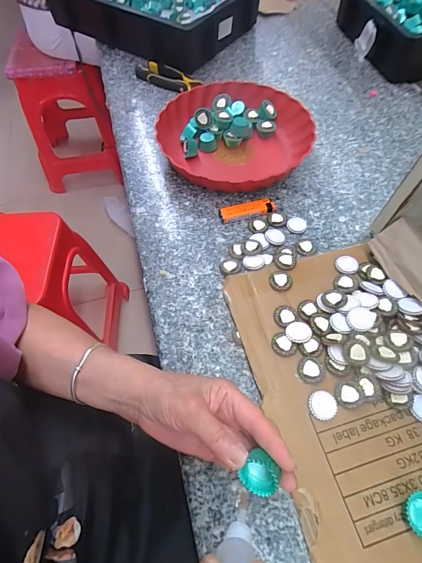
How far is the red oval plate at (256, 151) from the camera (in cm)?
53.1
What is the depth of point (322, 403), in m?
0.330
